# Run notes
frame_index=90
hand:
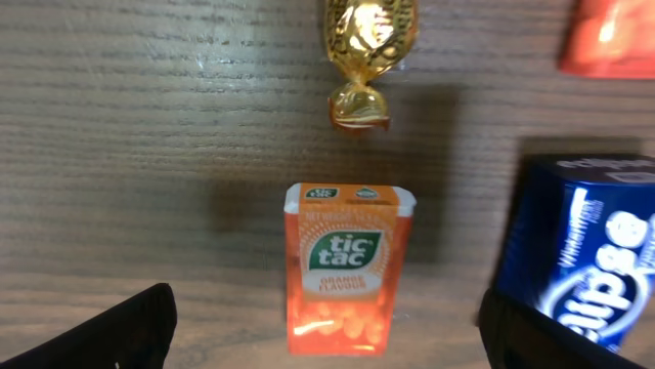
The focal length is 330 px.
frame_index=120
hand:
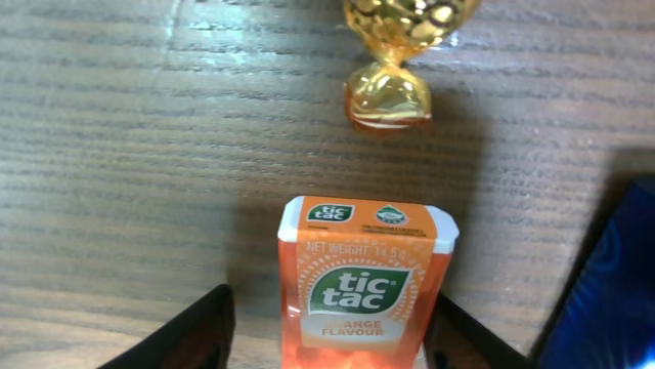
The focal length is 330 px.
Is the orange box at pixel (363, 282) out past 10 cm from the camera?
No
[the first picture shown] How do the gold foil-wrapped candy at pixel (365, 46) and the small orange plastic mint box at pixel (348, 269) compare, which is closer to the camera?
Going with the gold foil-wrapped candy.
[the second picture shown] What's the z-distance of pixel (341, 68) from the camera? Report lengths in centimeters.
6.7 cm from the camera.
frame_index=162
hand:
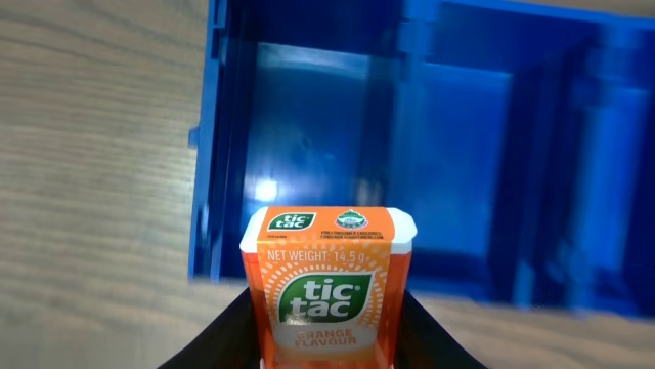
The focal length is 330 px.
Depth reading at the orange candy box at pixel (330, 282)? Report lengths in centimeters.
Estimated at 7.1 cm.
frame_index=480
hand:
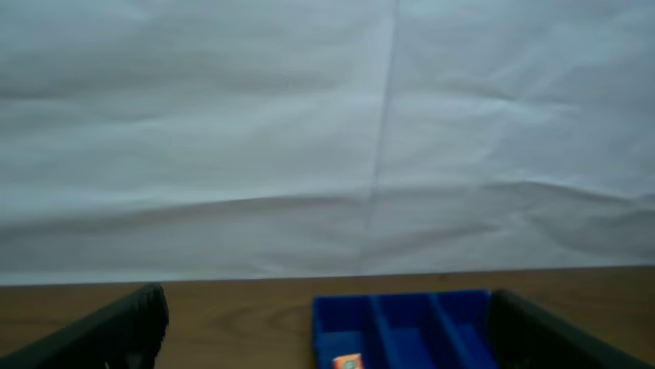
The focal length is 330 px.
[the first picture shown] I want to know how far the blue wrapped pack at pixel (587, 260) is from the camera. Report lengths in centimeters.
Roughly 9.4 cm from the viewpoint.
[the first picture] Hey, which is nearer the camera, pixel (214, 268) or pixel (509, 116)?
That's pixel (509, 116).
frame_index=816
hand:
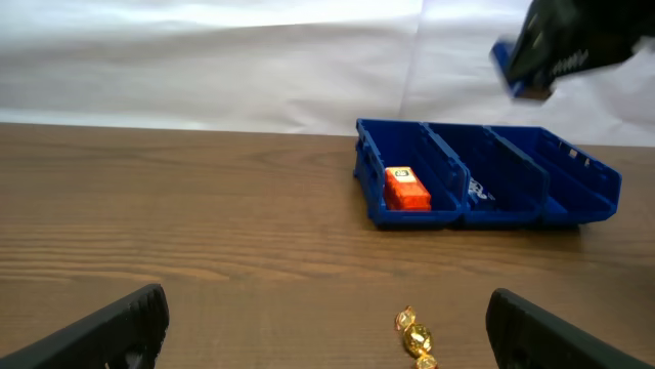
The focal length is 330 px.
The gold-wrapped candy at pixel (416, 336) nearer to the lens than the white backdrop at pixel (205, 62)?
Yes
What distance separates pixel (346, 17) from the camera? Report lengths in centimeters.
Looks like 52.2 cm.
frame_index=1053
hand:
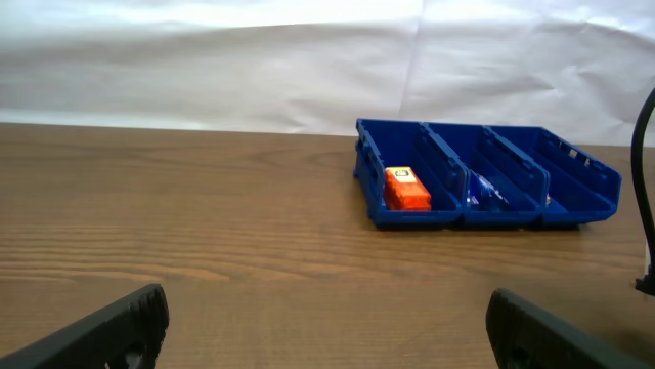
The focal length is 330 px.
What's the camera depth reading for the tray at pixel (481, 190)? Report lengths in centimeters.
43.0 cm.
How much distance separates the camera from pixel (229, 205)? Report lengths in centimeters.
41.8 cm.
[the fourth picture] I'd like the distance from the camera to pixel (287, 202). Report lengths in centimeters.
Close to 58.3 cm.
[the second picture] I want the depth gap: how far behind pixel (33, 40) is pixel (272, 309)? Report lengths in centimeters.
Just about 3.1 cm.
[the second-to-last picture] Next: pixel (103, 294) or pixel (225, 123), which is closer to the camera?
Pixel (103, 294) is nearer the lens.
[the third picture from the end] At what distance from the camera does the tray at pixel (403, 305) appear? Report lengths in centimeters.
It's about 55.1 cm away.
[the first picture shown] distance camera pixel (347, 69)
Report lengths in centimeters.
It's 8.7 cm away.
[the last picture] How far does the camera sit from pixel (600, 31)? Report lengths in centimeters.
That's 56.3 cm.
